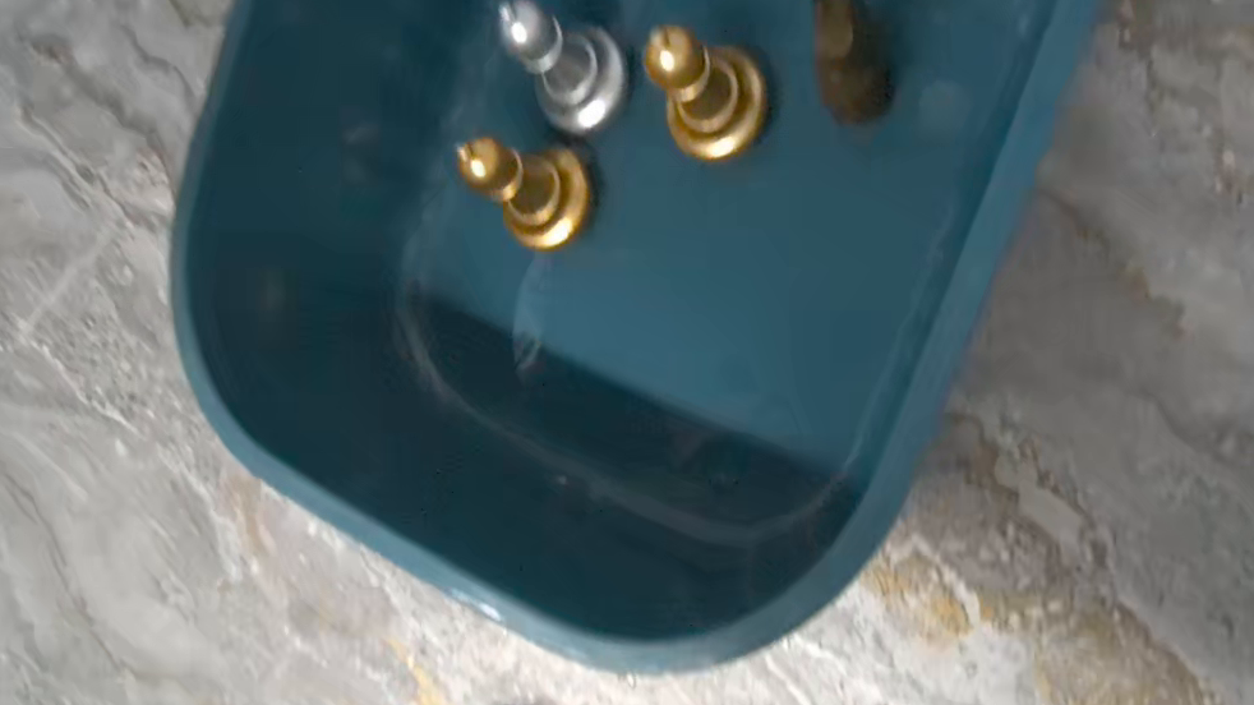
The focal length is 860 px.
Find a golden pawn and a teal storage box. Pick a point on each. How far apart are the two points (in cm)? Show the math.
Golden pawn: pixel (710, 84), depth ≈ 19.8 cm
Teal storage box: pixel (616, 431), depth ≈ 21.8 cm
Offset in the image plane ≈ 7.9 cm
Depth offset = 21.8 - 19.8 = 2.0 cm
Straight-line distance = √(offset in the image plane² + depth offset²) = √(7.9² + 2.0²) = 8.1 cm
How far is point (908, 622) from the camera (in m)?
0.195
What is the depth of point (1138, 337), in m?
0.183
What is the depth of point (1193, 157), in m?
0.182
